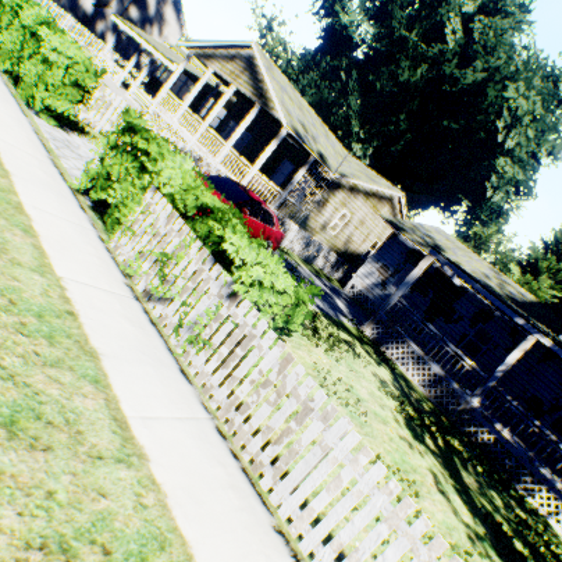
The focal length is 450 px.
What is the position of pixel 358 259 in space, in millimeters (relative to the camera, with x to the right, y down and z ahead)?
(5485, -1427, 30506)

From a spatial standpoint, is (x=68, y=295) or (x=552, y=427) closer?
(x=68, y=295)

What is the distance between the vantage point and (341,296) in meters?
22.5

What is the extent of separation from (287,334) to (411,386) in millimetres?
10840

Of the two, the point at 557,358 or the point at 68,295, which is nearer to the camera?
the point at 68,295

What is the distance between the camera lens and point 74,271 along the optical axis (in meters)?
5.97

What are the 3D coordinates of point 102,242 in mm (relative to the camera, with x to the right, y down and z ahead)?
(-2752, -575, 7369)

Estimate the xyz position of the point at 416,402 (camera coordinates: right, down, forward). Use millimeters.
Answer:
(4473, 3996, 13959)

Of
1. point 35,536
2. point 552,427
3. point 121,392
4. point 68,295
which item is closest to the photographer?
point 35,536

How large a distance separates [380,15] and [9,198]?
59.2 metres

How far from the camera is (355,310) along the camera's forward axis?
21840mm

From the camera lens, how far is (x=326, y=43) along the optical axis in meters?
57.6

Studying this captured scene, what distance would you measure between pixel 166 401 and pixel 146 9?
48974 millimetres

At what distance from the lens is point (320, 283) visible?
70.2 ft

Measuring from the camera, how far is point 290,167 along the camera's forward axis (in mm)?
40667

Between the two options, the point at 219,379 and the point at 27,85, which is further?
the point at 27,85

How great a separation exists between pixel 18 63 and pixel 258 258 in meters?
9.92

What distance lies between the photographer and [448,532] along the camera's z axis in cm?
715

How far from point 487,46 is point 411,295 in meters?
34.6

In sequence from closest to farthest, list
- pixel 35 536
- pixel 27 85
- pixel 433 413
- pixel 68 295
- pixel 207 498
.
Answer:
pixel 35 536 < pixel 207 498 < pixel 68 295 < pixel 27 85 < pixel 433 413

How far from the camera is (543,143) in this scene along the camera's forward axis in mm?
46640

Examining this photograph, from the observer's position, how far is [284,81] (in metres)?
24.4

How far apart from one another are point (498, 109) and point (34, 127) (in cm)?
4248
